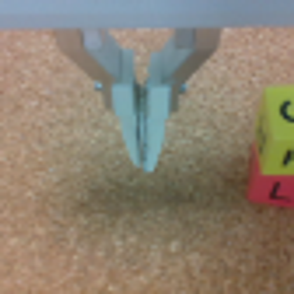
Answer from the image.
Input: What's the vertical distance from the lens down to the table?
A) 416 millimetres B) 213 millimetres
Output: B) 213 millimetres
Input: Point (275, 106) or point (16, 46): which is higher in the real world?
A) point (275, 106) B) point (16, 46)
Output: A) point (275, 106)
